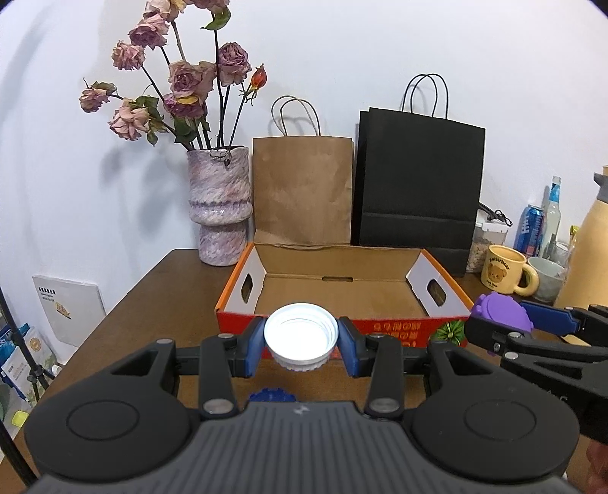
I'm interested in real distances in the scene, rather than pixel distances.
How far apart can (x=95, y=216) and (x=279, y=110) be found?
0.598 m

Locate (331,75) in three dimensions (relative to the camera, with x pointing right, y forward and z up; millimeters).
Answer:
(63, 522, 385)

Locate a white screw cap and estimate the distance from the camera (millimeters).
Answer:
(301, 334), 144 millimeters

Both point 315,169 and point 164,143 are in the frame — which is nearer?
point 315,169

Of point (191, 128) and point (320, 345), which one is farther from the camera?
point (191, 128)

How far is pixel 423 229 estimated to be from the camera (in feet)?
1.742

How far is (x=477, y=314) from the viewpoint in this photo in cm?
16.4

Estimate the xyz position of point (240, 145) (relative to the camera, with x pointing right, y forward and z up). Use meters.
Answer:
(-0.139, 0.590, 0.242)

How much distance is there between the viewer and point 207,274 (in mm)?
546

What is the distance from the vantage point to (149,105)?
446mm

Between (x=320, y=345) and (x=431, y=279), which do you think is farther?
(x=431, y=279)

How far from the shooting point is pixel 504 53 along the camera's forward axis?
44.9cm

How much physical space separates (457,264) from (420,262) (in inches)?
4.94

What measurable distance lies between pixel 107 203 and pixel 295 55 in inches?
24.29

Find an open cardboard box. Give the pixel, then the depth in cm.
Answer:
[334,295], 49.0 cm

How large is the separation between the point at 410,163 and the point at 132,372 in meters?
0.530

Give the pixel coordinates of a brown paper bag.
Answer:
[302,190]

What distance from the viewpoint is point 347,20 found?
46.4 centimetres

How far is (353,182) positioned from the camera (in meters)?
0.587

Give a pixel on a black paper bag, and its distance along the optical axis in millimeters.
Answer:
(418, 182), 500 millimeters

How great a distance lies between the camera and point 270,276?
53.7 centimetres

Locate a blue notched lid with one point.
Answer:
(272,395)
